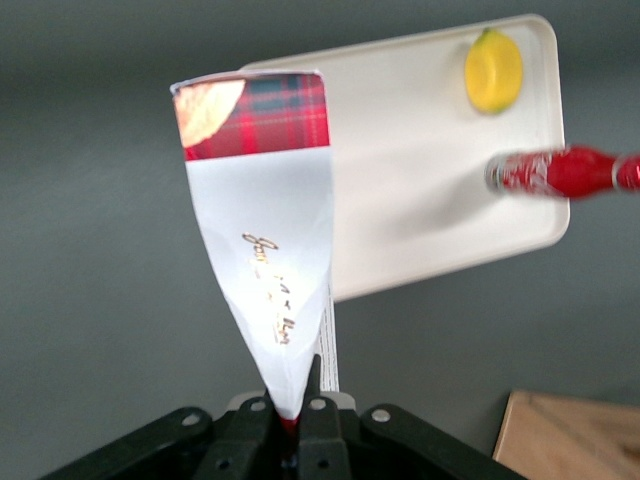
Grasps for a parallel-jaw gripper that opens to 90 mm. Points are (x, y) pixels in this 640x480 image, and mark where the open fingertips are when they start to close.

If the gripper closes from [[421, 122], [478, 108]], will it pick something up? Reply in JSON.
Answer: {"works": false, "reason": "finger_hits_object"}

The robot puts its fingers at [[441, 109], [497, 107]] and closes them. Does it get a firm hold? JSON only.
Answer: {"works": false, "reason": "finger_hits_object"}

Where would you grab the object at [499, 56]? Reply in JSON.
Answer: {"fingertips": [[455, 95], [523, 89]]}

